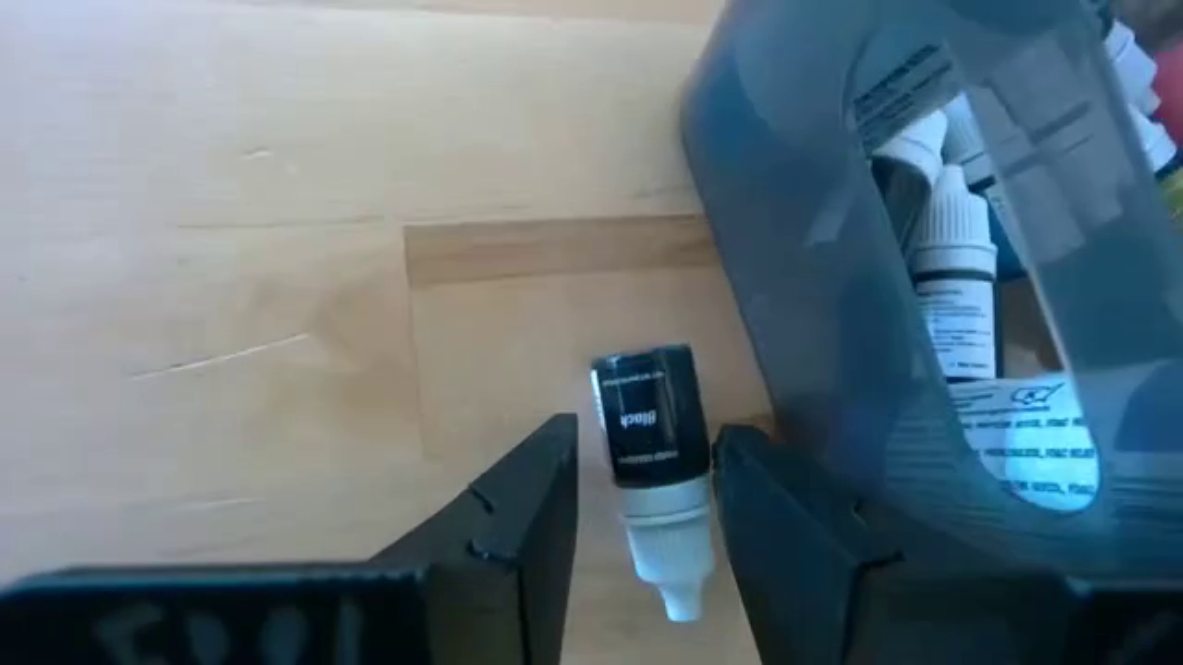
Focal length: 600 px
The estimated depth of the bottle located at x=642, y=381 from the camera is 0.10 metres.
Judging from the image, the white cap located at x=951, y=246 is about 0.02 metres long.
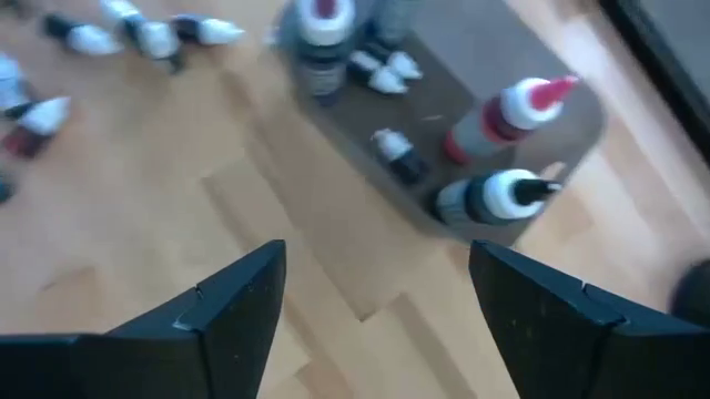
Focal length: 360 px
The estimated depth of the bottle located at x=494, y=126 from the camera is 0.23 metres.
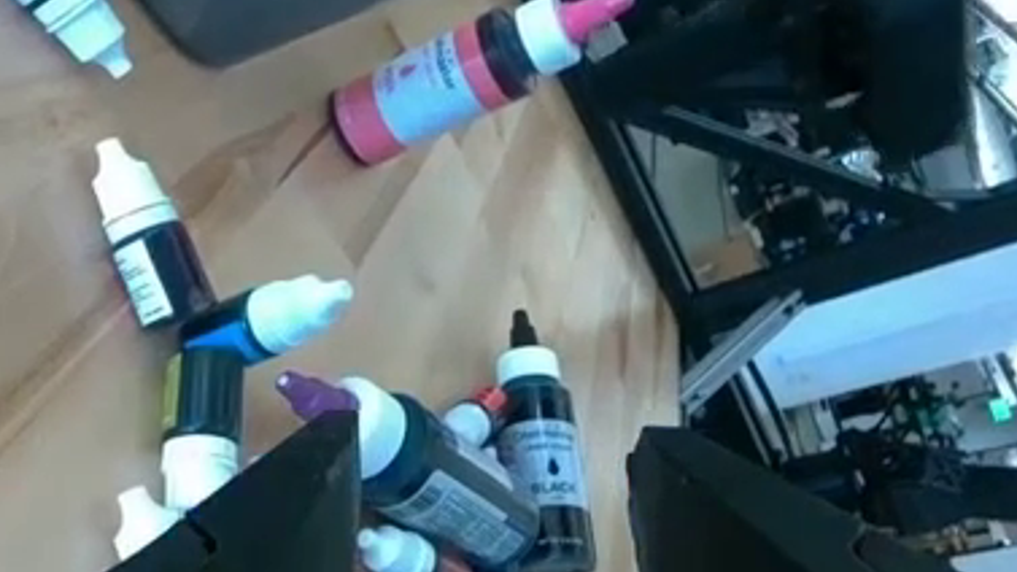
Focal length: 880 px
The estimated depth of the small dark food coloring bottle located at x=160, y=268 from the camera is 0.18 metres.
